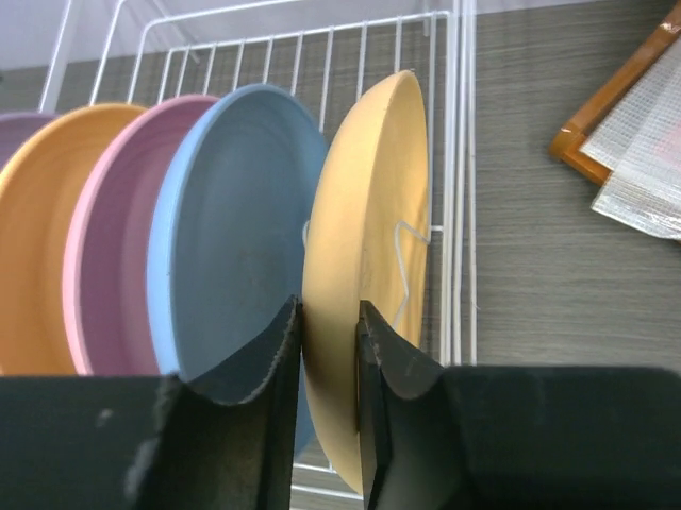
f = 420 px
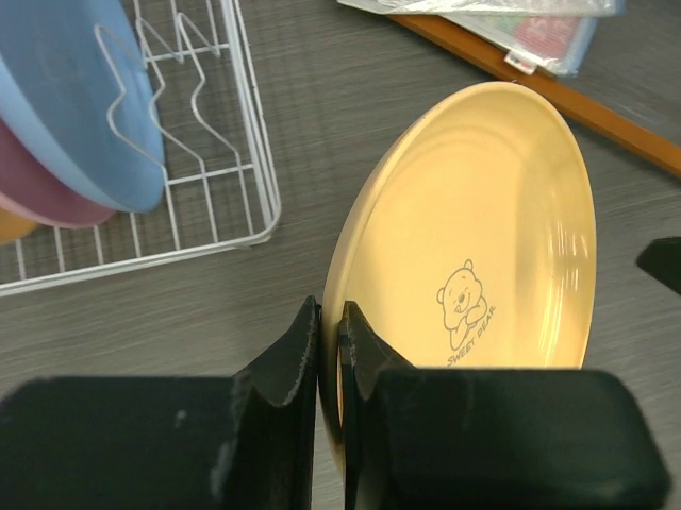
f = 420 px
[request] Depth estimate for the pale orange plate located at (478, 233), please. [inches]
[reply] 7.8 inches.
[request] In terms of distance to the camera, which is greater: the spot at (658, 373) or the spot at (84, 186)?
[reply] It would be the spot at (658, 373).
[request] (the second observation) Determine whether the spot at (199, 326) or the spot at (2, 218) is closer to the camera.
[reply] The spot at (2, 218) sits closer.
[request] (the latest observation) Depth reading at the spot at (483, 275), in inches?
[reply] 8.0 inches from the camera.
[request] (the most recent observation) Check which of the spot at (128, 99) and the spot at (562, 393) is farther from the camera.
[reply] That's the spot at (128, 99).
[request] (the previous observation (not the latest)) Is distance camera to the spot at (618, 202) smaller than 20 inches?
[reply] yes
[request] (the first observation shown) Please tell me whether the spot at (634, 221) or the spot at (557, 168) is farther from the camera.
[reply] The spot at (557, 168) is the more distant one.
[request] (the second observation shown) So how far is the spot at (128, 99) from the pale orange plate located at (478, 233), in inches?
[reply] About 10.9 inches, straight-line.
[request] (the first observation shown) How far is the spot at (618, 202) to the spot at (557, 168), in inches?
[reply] It's about 2.4 inches.
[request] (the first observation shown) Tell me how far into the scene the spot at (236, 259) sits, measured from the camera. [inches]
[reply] The camera is 7.8 inches from the spot at (236, 259).
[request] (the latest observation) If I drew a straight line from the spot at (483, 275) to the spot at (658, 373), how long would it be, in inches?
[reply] It's about 10.8 inches.
